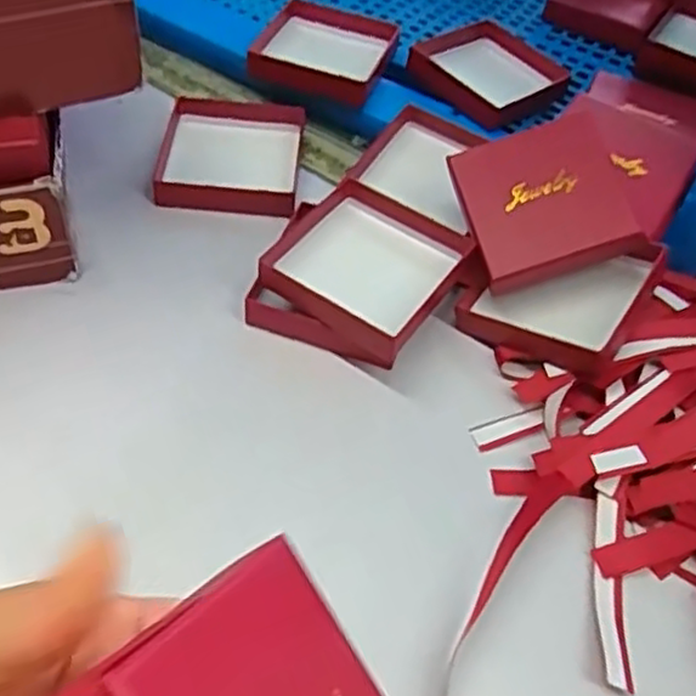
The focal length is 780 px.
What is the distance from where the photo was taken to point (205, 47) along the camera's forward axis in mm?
606

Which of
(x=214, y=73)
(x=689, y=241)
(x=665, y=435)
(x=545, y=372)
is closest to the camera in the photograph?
(x=665, y=435)

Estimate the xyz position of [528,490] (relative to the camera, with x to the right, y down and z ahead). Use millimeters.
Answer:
(92, 72, 397)

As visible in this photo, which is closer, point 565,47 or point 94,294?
point 94,294

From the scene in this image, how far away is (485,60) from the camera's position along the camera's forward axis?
2.024ft

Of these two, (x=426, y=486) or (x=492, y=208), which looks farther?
(x=492, y=208)

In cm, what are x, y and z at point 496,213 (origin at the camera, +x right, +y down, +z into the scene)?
(8.6, -7.8, 44.8)

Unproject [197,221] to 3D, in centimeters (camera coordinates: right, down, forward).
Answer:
(-9.8, -8.2, 51.0)

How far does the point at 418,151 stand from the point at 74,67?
239mm

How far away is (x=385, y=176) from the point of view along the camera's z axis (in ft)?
1.79

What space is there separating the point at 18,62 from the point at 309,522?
270mm

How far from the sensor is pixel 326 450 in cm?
42.1

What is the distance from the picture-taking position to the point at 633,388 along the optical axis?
0.42m

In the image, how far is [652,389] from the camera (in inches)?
16.26

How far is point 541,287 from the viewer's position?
0.48m

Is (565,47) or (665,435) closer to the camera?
(665,435)

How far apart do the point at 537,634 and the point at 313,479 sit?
0.13m

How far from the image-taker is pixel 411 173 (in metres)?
0.54

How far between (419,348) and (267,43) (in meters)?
0.28

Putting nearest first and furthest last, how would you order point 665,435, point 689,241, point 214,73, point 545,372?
point 665,435
point 545,372
point 689,241
point 214,73

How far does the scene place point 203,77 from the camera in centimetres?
60.0

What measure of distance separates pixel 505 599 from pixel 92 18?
0.34 meters

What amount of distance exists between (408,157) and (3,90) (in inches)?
10.33
